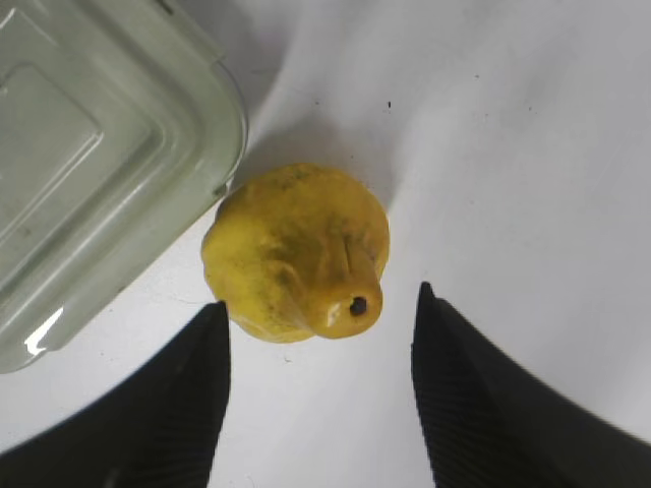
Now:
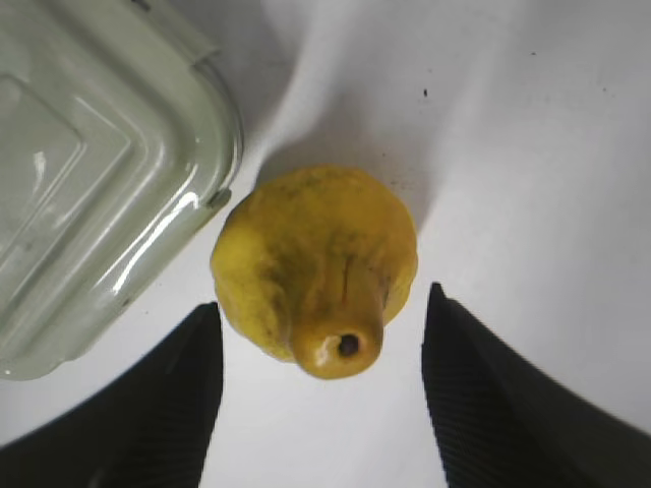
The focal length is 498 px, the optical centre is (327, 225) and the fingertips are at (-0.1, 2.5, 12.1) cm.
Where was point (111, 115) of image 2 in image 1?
[133, 106]
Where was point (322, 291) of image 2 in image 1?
[331, 264]
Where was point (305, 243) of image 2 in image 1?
[305, 227]
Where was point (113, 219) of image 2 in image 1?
[121, 203]
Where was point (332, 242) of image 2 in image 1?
[329, 225]
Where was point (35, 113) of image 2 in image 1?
[55, 101]
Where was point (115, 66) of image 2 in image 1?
[142, 62]
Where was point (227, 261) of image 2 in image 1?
[226, 246]
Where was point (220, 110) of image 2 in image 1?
[235, 106]
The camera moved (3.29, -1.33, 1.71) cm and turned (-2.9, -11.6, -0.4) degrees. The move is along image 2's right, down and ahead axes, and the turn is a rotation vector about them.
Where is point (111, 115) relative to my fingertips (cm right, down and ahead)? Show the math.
Same point in image 1: (133, 106)
Lens distortion: small
Without the rotation = (133, 106) rotated by (2.9, 11.6, 0.4) degrees = (241, 85)
Shift in x = 241 - 111 = 130 px
Pixels from centre = 241 - 327 = -86 px
Depth = (focal length · move right - pixels from centre · move ahead) / shift = (498 · 3.29 - (-86) · 1.71) / 130 = (1638.42 - (-147.06)) / 130 = 1785.48 / 130 = 13.7 cm
Right of the camera = (x - centre x) · depth / focal length = (111 - 327) · 13.7 / 498 = -5.9 cm
Down from the camera = (y - centre y) · depth / focal length = (115 - 225) · 13.7 / 498 = -3.0 cm
Offset = (right, down, depth) - fingertips = (-5.9, -3.0, 13.7) - (-0.1, 2.5, 12.1) = (-5.8, -5.5, 1.6) cm
Would closing now pinch that exact spot? no
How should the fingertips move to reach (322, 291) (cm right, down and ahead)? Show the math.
Same point in image 1: (331, 264)
Lens distortion: small
Without the rotation = (331, 264) rotated by (2.9, 11.6, 0.4) degrees = (433, 240)
Shift in x = 433 - 322 = 111 px
Pixels from centre = 433 - 327 = 106 px
Depth = (focal length · move right - pixels from centre · move ahead) / shift = (498 · 3.29 - 106 · 1.71) / 111 = (1638.42 - 181.26) / 111 = 1457.16 / 111 = 13.1 cm
Right of the camera = (x - centre x) · depth / focal length = (322 - 327) · 13.1 / 498 = -0.1 cm
Down from the camera = (y - centre y) · depth / focal length = (291 - 225) · 13.1 / 498 = 1.7 cm
Offset = (right, down, depth) - fingertips = (-0.1, 1.7, 13.1) - (-0.1, 2.5, 12.1) = (0.0, -0.8, 1.0) cm
Would closing now pinch that exact spot? maybe
